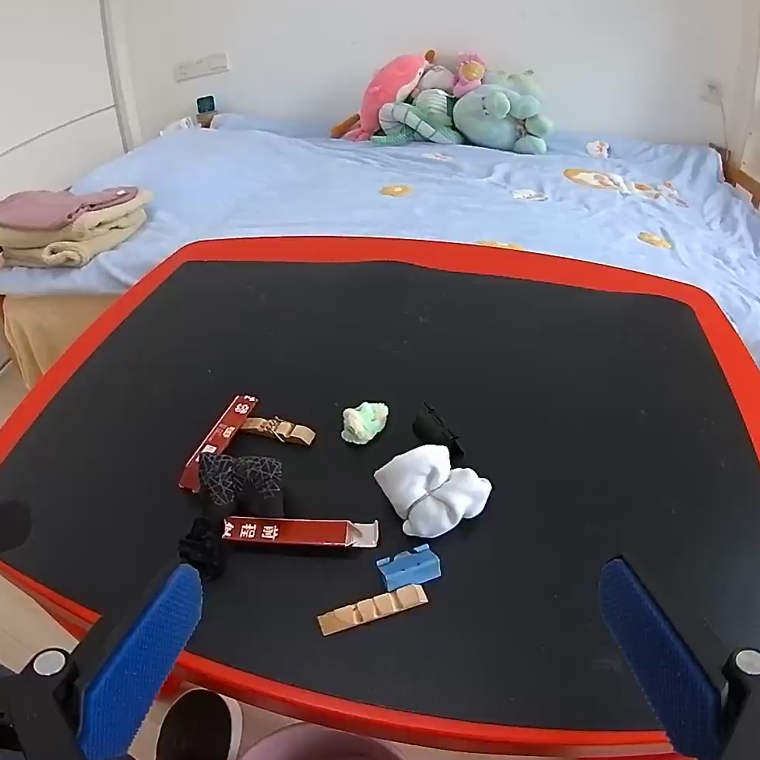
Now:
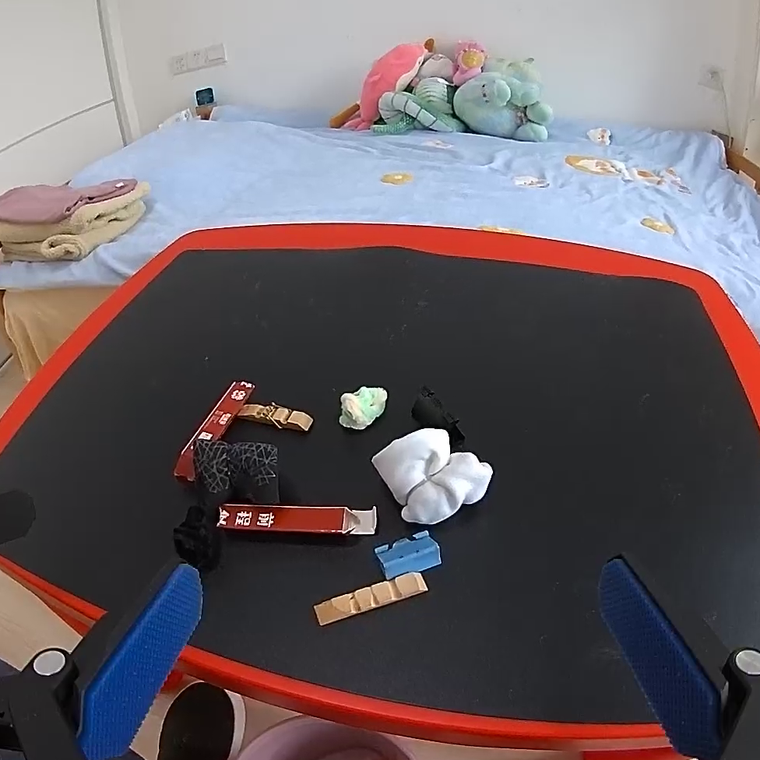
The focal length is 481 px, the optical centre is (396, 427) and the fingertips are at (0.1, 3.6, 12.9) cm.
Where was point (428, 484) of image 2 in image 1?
[428, 499]
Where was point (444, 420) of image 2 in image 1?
[444, 437]
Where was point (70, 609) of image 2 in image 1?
[70, 614]
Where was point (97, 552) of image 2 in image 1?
[101, 561]
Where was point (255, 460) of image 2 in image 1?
[259, 474]
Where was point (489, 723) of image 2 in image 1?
[488, 730]
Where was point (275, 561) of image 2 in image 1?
[278, 573]
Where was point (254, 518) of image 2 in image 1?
[258, 530]
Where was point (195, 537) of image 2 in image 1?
[202, 549]
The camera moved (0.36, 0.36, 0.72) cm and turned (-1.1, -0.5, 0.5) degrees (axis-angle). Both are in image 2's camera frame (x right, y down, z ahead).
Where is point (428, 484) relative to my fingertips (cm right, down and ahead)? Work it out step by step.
Match in image 1: (428, 499)
Lens distortion: small
Without the rotation = (428, 499) rotated by (1.1, 0.5, -0.5) degrees = (433, 489)
Disparity in x = 433 - 428 = 5 px, too small to triangulate
Estimated depth ≈ 25.9 cm
Right of the camera = (x - centre x) · depth / focal length = (428 - 396) · 25.9 / 481 = 1.7 cm
Down from the camera = (y - centre y) · depth / focal length = (484 - 427) · 25.9 / 481 = 3.1 cm
From the fingertips = (right, down, depth) - fingertips = (1.7, 3.1, 25.9) - (0.1, 3.6, 12.9) = (1.6, -0.5, 13.0) cm
Would the fingertips close on that exact spot? no
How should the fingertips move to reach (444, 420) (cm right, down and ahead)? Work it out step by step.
Match in image 1: (444, 437)
Lens distortion: small
Without the rotation = (444, 437) rotated by (1.1, 0.5, -0.5) degrees = (448, 427)
Disparity in y = 427 - 420 = 7 px, too small to triangulate
Estimated depth ≈ 30.5 cm
Right of the camera = (x - centre x) · depth / focal length = (444 - 396) · 30.5 / 481 = 3.0 cm
Down from the camera = (y - centre y) · depth / focal length = (420 - 427) · 30.5 / 481 = -0.4 cm
From the fingertips = (right, down, depth) - fingertips = (3.0, -0.4, 30.5) - (0.1, 3.6, 12.9) = (2.9, -4.0, 17.6) cm
Would the fingertips close on that exact spot? no
